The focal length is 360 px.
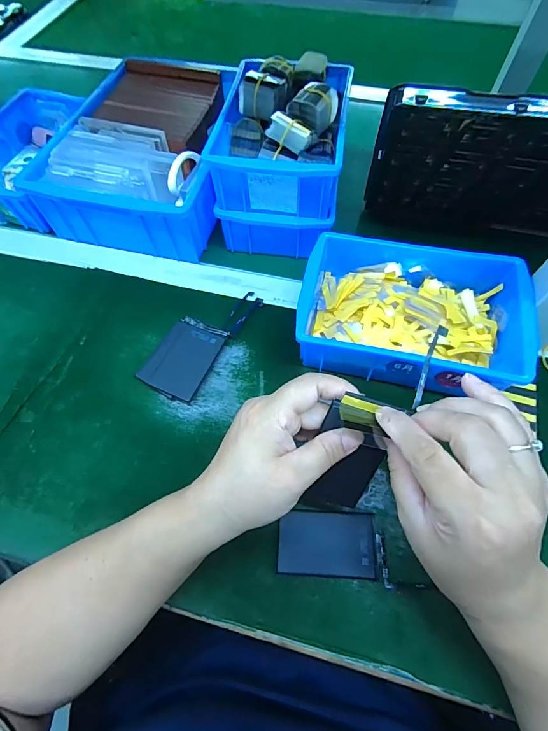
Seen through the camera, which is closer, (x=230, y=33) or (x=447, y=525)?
(x=447, y=525)

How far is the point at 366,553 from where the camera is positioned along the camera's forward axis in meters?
0.283

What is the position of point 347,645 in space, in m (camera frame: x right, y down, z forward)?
(0.054, 0.204, 0.259)

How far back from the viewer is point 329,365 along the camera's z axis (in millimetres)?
350

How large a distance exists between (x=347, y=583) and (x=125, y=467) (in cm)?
21.0

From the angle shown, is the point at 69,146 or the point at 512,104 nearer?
the point at 512,104

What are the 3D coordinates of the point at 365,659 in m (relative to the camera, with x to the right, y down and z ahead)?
(0.065, 0.211, 0.256)

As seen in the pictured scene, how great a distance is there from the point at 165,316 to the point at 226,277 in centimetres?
8.7

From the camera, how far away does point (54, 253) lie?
49.2 cm

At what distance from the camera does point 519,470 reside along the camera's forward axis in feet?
0.562

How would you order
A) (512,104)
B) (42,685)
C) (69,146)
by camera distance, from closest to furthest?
(42,685) → (512,104) → (69,146)

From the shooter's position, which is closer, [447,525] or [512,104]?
[447,525]

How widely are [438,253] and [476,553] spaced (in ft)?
0.983

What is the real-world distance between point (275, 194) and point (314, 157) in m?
0.054

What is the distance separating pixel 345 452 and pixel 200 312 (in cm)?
24.6

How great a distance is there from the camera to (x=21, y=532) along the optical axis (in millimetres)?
299

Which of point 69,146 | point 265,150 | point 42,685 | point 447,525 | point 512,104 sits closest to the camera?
point 447,525

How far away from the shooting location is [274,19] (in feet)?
2.389

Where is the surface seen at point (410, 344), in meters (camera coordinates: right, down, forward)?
(0.130, -0.020, 0.343)

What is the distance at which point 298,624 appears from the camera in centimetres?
26.6

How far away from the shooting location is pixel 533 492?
0.555 ft

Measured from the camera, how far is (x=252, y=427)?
0.208 metres

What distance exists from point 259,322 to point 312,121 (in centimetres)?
20.8
